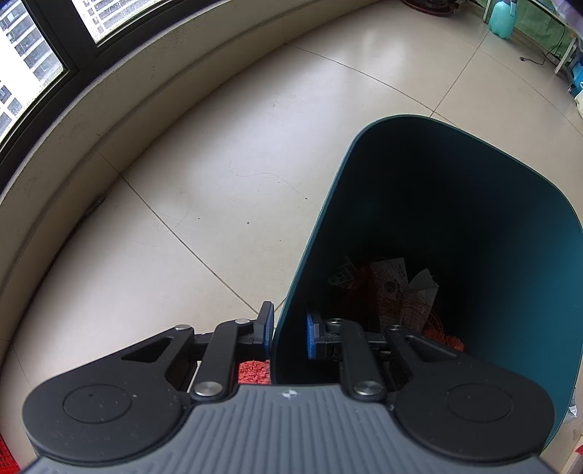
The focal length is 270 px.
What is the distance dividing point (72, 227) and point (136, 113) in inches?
12.72

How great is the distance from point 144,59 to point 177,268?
471mm

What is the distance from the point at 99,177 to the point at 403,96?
77.8 cm

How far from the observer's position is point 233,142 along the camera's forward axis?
56.0 cm

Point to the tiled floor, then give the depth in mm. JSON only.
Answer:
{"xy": [219, 182], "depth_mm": 526}

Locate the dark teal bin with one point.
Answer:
(456, 233)

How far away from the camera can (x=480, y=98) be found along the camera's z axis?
0.580m

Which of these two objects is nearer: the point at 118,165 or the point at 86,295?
the point at 86,295

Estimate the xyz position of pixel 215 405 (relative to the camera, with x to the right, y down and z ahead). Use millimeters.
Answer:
(-19, 40, 58)

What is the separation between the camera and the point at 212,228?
494 mm

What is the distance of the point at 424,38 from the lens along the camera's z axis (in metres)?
0.694

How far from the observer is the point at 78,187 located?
49.3 cm

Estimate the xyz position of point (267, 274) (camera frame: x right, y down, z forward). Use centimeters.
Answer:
(-4.2, 5.1, 45.9)

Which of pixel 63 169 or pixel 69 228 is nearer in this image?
pixel 63 169

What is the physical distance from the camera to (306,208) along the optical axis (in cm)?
49.4

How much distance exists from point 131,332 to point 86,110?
47.2 cm

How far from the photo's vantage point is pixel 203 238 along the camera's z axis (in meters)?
0.488

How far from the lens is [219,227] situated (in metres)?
0.493
